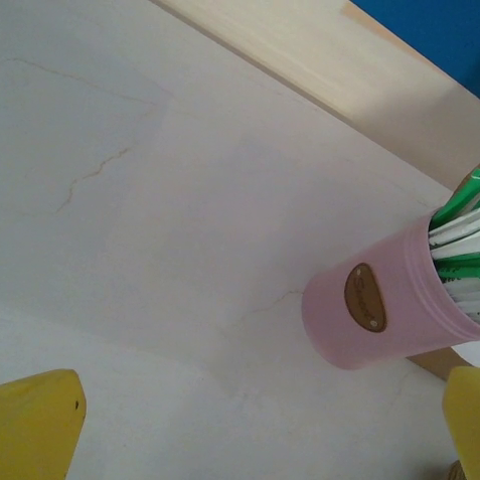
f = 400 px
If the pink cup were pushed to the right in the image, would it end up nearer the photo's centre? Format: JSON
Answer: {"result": "no"}
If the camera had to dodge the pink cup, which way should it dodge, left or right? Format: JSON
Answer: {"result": "left"}
